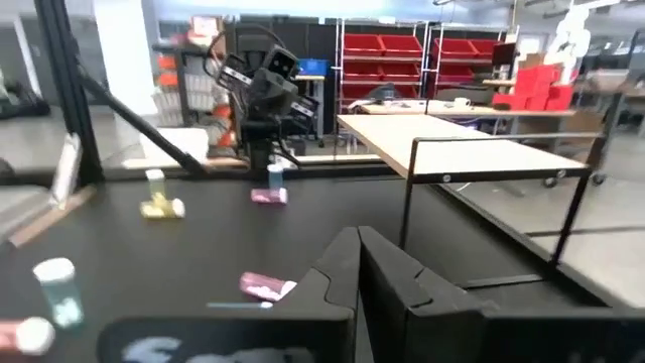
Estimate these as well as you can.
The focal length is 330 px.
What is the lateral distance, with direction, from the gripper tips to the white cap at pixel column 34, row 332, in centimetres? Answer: 27.0 left
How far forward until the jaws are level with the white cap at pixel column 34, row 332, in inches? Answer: 5.0
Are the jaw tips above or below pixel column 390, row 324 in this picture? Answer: above
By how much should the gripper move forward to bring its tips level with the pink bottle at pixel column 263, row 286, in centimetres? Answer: 20.1
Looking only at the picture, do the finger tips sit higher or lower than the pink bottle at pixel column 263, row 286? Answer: higher
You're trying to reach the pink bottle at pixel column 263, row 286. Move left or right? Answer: left
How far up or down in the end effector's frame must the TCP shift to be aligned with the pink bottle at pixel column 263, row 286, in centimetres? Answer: 17.8 down
